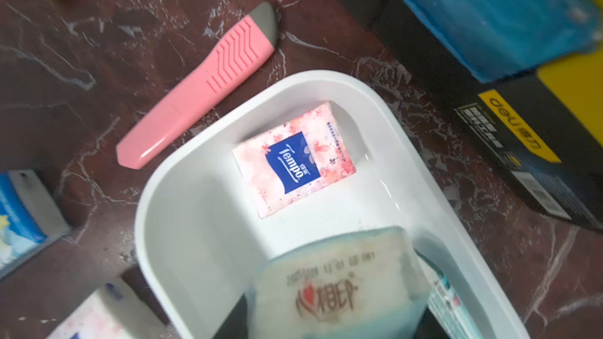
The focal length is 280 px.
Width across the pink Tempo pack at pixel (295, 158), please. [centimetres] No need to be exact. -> 5 centimetres
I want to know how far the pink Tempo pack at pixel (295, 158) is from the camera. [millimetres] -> 197 millimetres
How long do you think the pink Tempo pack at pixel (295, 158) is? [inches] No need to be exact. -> 3 inches
